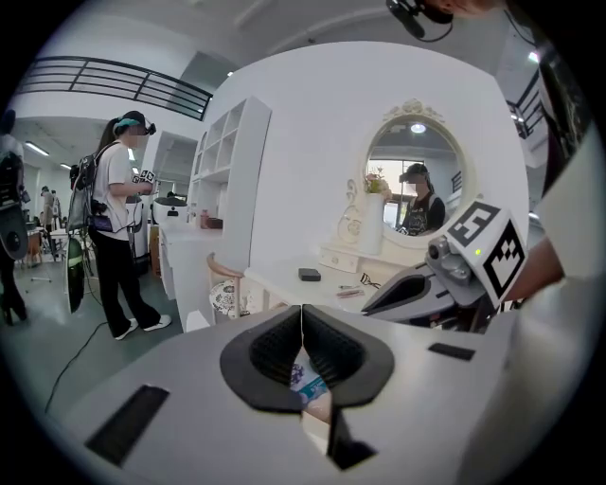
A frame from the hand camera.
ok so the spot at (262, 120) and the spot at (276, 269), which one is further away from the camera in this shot The spot at (262, 120).
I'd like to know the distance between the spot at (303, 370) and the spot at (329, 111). 1174 mm.
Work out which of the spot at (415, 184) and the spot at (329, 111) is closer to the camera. The spot at (415, 184).
